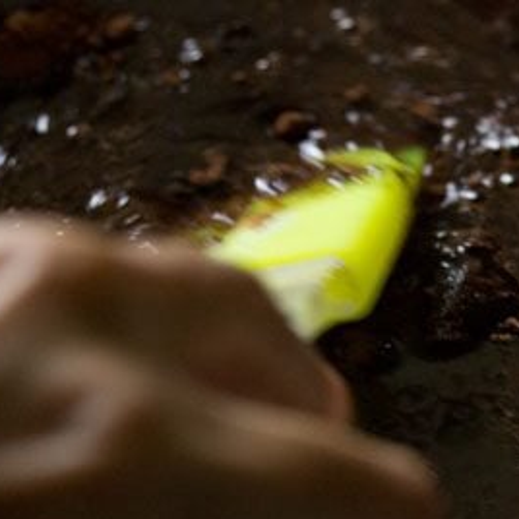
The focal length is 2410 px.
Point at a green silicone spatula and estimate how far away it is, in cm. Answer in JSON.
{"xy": [330, 237], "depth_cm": 50.2}
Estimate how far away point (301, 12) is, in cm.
57.2
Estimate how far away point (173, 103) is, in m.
0.546
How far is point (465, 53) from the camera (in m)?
0.561
